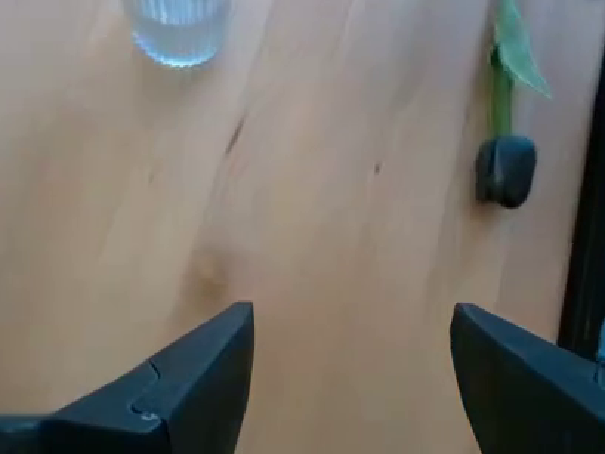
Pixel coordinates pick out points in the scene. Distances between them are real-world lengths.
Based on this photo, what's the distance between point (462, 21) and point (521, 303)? 194 millimeters.
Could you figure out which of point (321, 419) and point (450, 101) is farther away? Point (450, 101).
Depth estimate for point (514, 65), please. 334 millimeters.
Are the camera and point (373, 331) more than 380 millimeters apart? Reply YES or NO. NO.
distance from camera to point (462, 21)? 331 millimeters.
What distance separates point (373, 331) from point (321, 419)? 58 millimeters.
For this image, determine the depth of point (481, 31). 333 millimeters.
